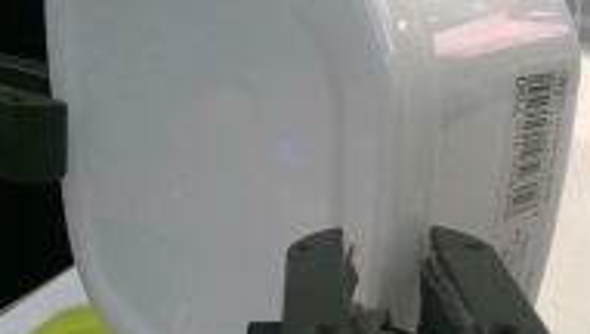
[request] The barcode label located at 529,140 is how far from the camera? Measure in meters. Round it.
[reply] Looks like 0.14 m.
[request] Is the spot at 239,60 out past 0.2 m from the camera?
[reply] No.
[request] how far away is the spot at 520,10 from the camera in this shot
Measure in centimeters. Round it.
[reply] Somewhere near 13 cm.
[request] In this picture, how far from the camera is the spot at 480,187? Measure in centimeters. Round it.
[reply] Roughly 13 cm.
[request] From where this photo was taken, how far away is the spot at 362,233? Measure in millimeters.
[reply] It's roughly 108 mm from the lens.
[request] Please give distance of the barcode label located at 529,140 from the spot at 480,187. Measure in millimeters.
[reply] Straight line: 19 mm.
